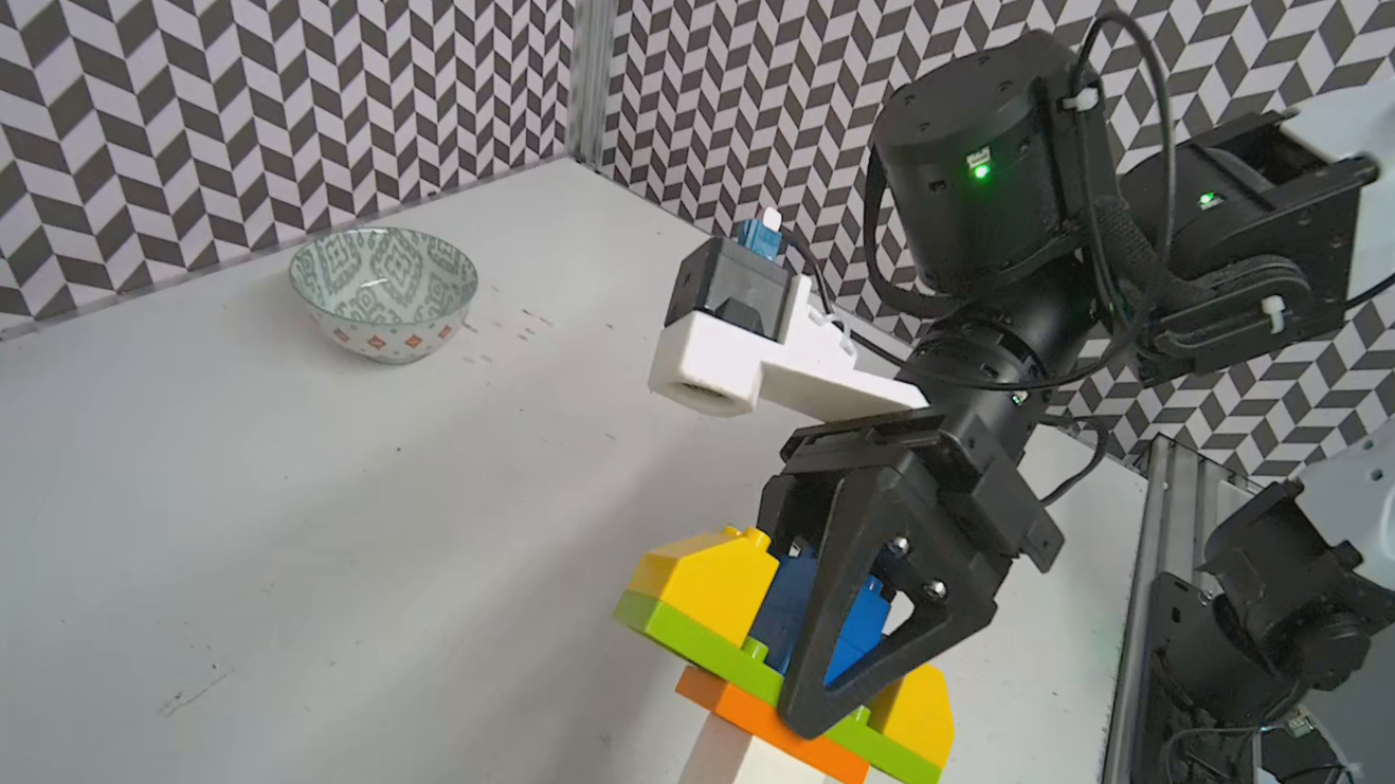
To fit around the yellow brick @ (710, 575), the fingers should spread 3.4 centimetres.
